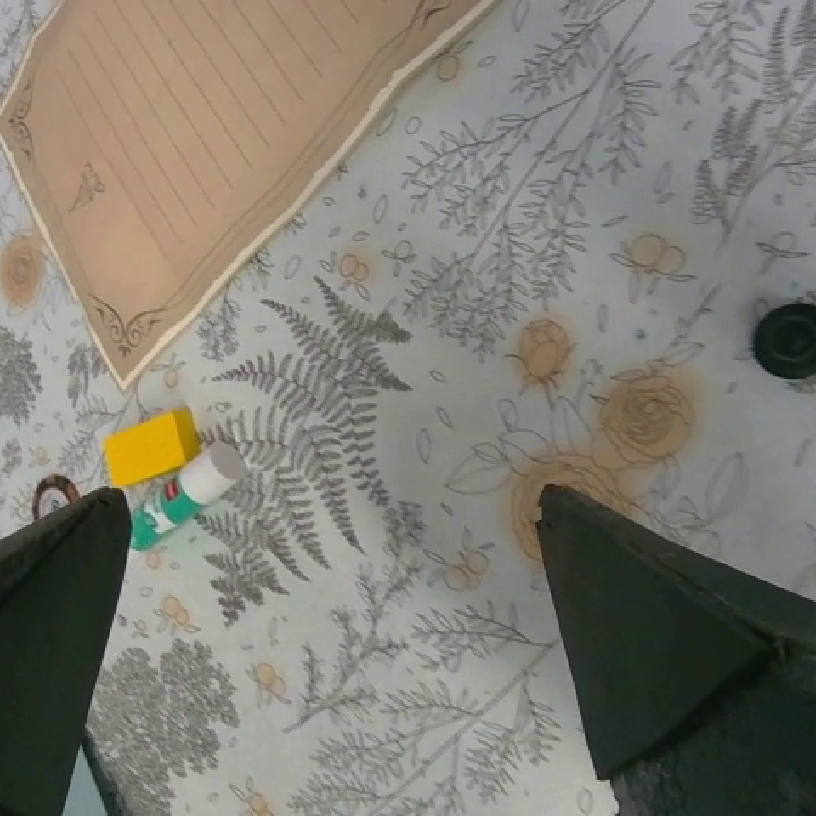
Operator: Would you say the small yellow rectangular block at pixel (152, 449) is left or right of the gripper? Answer in a sentence.
Robot: I'm going with left.
Operator: What is the depth value of the small yellow rectangular block at pixel (152, 449), in cm? Tell me briefly.
Robot: Roughly 33.3cm.
Operator: How much lateral travel brings the tool tip in line with the glue stick at pixel (206, 476), in cm? Tell me briefly.
Robot: Close to 5.3cm to the left.
Operator: Along the tool's pointing axis, how far past the tip is the glue stick at pixel (206, 476), in cm? Tell me briefly.
Robot: Around 9.5cm to go.
